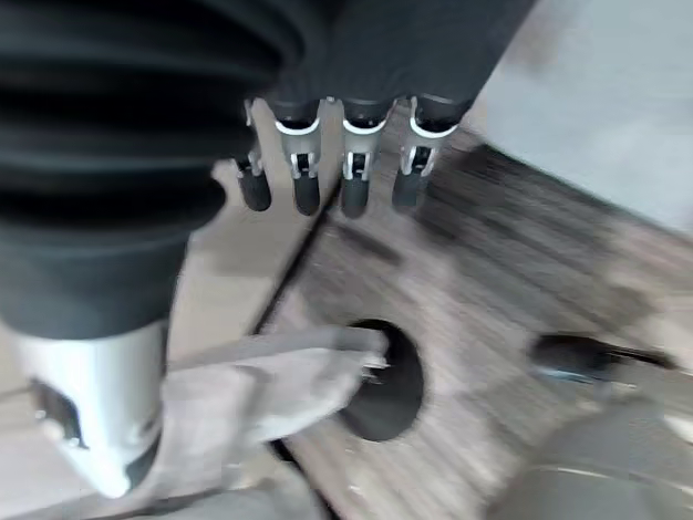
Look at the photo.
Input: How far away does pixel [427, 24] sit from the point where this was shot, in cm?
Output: About 7.6 cm
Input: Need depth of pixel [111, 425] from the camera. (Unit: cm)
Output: About 10.1 cm
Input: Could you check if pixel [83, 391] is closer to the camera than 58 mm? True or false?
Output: False
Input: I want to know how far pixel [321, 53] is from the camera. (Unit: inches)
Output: About 3.1 in
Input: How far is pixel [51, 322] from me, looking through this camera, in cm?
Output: About 7.9 cm
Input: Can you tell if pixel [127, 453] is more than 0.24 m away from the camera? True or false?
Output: False
